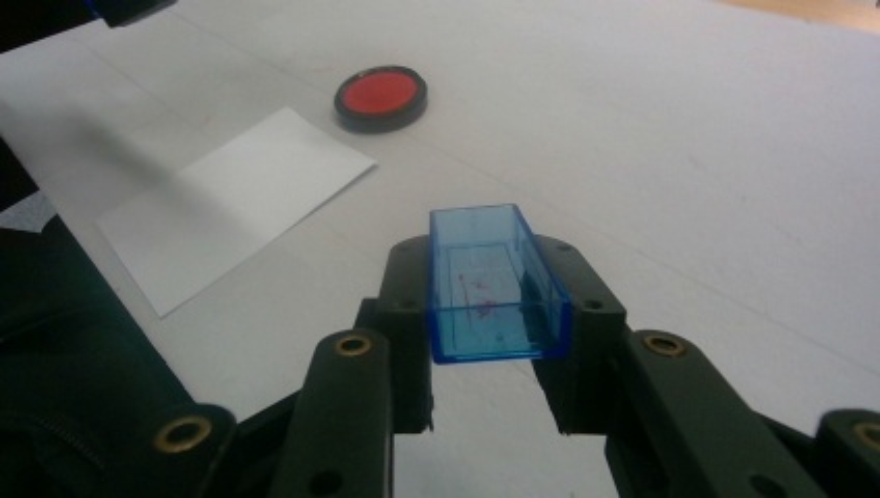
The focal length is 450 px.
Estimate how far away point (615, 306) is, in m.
0.08
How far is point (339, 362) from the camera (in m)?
0.07
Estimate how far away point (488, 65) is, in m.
0.36
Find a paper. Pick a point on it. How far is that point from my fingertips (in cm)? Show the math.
Where the fingertips would meet: pixel (475, 274), depth ≈ 11.2 cm
Paper: pixel (200, 223), depth ≈ 27.8 cm
Forward = object depth - fingertip depth = 27.8 - 11.2 = 16.6 cm
Right of the fingertips ≈ -15.7 cm
Down from the fingertips ≈ -2.2 cm
Straight-line distance = √(forward² + right² + down²) = √(16.6² + (-15.7)² + (-2.2)²) = 23.0 cm
